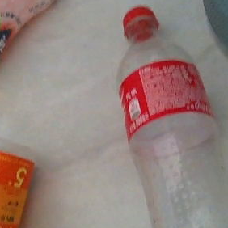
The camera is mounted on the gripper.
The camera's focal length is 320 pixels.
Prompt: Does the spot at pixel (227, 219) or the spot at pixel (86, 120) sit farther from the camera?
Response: The spot at pixel (86, 120).

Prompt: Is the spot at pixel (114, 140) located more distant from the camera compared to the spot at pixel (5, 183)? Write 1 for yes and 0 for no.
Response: 1

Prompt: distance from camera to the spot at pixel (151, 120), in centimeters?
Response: 20.7 cm.

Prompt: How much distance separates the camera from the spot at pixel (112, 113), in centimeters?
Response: 28.7 cm.

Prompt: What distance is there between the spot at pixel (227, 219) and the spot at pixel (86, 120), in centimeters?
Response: 15.2 cm.

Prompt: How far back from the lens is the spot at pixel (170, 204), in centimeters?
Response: 19.4 cm.

